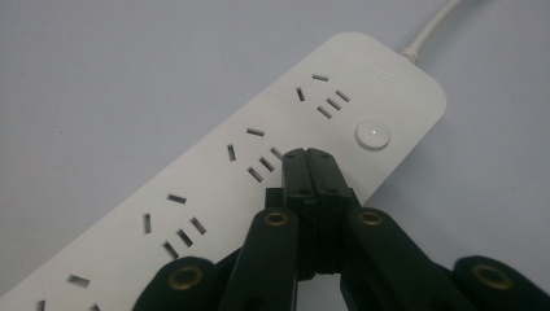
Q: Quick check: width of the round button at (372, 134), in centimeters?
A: Around 1.4 centimeters across.
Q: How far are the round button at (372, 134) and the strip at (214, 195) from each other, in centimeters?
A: Around 7.1 centimeters.
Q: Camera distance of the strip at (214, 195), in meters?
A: It's roughly 0.111 meters from the lens.
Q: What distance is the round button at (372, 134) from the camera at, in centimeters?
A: Approximately 12.0 centimeters.
